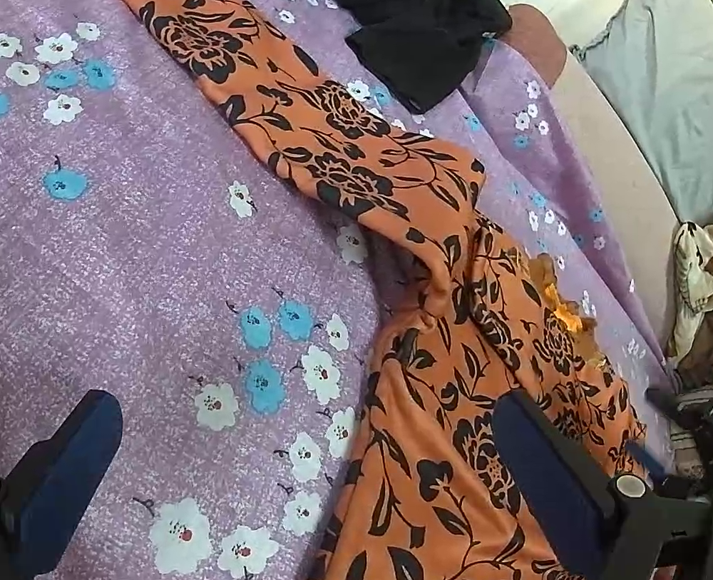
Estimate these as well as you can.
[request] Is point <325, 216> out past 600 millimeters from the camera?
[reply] Nope
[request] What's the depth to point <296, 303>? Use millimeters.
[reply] About 218 millimeters
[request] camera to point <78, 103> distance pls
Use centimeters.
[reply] About 17.2 centimeters
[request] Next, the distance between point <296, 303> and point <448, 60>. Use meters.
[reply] About 0.435 meters
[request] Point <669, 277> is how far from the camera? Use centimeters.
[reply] About 71.5 centimeters
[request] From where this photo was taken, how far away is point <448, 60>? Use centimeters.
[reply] About 49.7 centimeters
